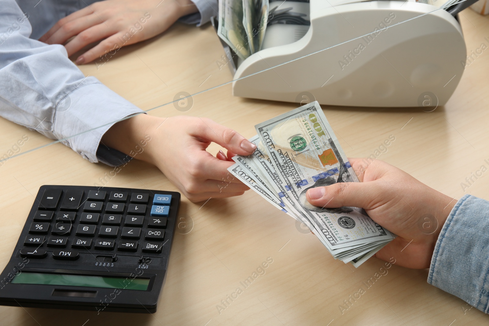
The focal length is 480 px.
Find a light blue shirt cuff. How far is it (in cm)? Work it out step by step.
Position in the image: (91, 120)
Edge pixels: (87, 158), (96, 79)
Span in the image = sqrt((96 - 87)**2 + (158 - 79)**2) = 80 px
Actual span ~ 8.4 cm
Distance from the camera = focal length * actual span / span in the image = 480 * 8.4 / 80 = 50.4 cm
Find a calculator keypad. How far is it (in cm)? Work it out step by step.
Position in the image: (96, 223)
Edge pixels: (29, 229), (167, 217)
Span in the image = sqrt((167 - 29)**2 + (229 - 217)**2) = 139 px
Actual span ~ 13.1 cm
Distance from the camera = focal length * actual span / span in the image = 480 * 13.1 / 139 = 45.2 cm
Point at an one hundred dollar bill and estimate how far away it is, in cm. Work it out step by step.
Position in the image: (316, 167)
Edge pixels: (281, 115), (357, 250)
Span in the image = sqrt((357 - 281)**2 + (250 - 115)**2) = 155 px
Actual span ~ 15.7 cm
Distance from the camera = focal length * actual span / span in the image = 480 * 15.7 / 155 = 48.6 cm
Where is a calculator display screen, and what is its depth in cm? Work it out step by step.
Position in the image: (81, 280)
Edge pixels: (13, 277), (148, 283)
Span in the image = sqrt((148 - 13)**2 + (283 - 277)**2) = 135 px
Actual span ~ 11.6 cm
Distance from the camera = focal length * actual span / span in the image = 480 * 11.6 / 135 = 41.2 cm
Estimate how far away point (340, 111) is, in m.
0.575
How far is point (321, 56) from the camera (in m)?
0.528
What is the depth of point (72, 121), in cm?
51.0
